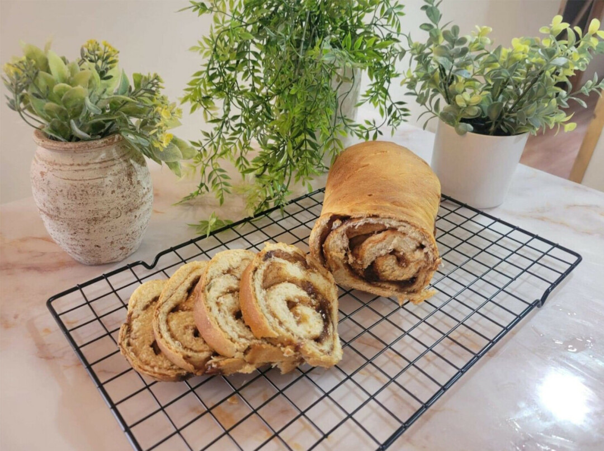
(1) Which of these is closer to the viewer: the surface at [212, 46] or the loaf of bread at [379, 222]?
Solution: loaf of bread at [379, 222]
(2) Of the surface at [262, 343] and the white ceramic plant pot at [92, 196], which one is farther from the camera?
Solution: white ceramic plant pot at [92, 196]
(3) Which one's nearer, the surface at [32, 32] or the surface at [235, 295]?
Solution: surface at [235, 295]
